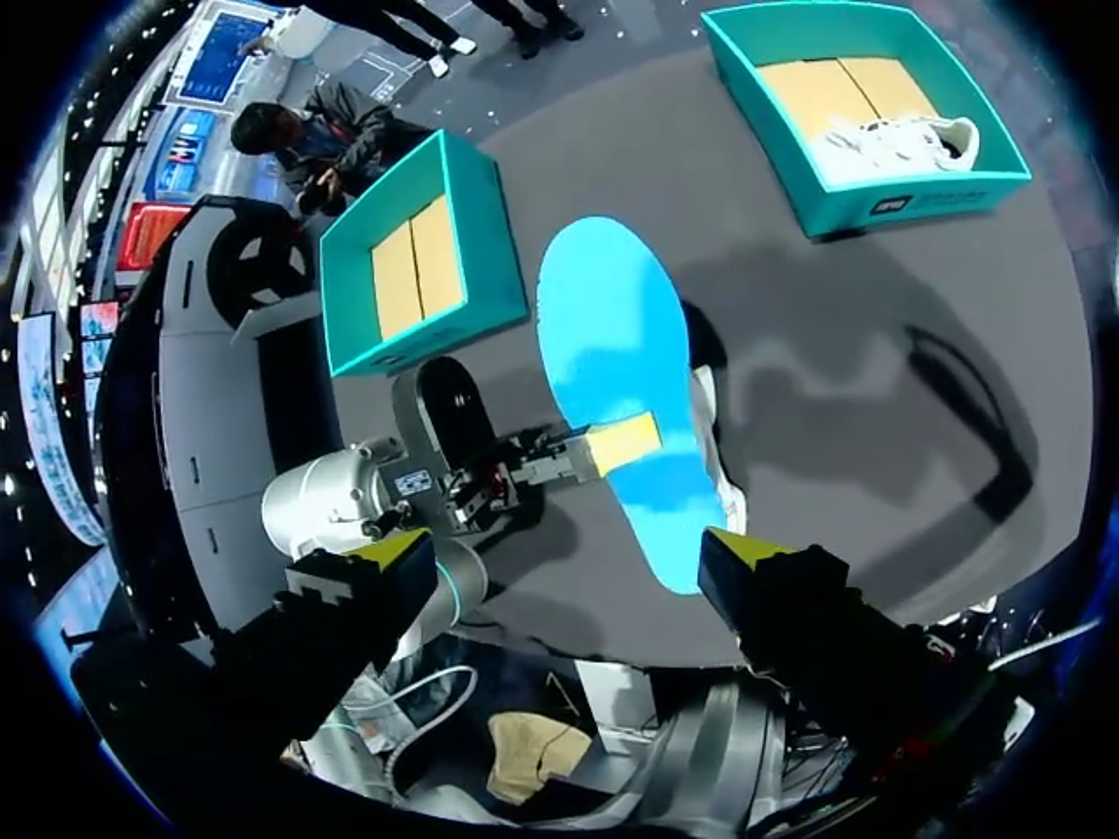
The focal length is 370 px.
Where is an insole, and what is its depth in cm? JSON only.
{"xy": [612, 331], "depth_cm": 20.9}
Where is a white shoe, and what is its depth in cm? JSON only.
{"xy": [736, 516], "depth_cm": 41.1}
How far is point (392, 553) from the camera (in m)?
0.08
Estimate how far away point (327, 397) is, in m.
2.26
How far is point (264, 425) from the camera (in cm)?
187.1
